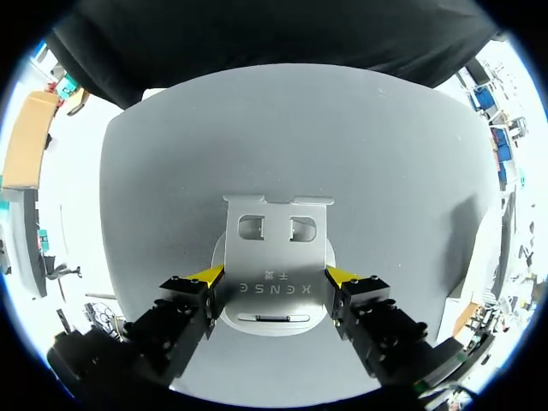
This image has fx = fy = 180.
### Estimate how far from the lens the phone stand at (x=274, y=247) is.
(a) 5 cm
(b) 10 cm
(b)

### what is distance between the surface at (x=341, y=163) and the phone stand at (x=274, y=247)
(a) 21 cm
(b) 13 cm
(b)

### distance camera the surface at (x=208, y=274)
(a) 5 cm
(b) 9 cm
(c) 26 cm
(d) 15 cm
(b)

### Depth to the surface at (x=341, y=163), please.
(a) 19 cm
(b) 9 cm
(c) 37 cm
(a)

### Distance of the surface at (x=156, y=289) from the lens?
(a) 15 cm
(b) 26 cm
(a)

### Camera-to-surface at (x=234, y=276) range?
(a) 17 cm
(b) 9 cm
(b)

### The surface at (x=259, y=181) closer than the surface at (x=417, y=132)?
(a) No
(b) Yes
(b)

